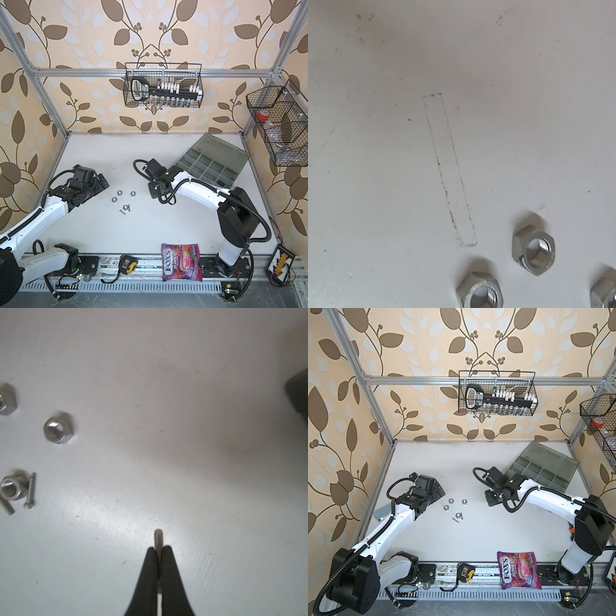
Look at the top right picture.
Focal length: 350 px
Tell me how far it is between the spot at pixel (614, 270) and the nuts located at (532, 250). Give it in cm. About 7 centimeters apart.
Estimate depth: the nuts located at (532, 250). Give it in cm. Maybe 23 centimeters.
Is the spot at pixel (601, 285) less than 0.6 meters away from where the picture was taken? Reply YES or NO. YES
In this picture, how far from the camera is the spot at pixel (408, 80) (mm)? Depth: 206 millimeters.
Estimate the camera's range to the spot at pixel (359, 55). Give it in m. The depth is 0.20 meters.
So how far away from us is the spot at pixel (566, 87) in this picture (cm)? Around 24 centimeters.
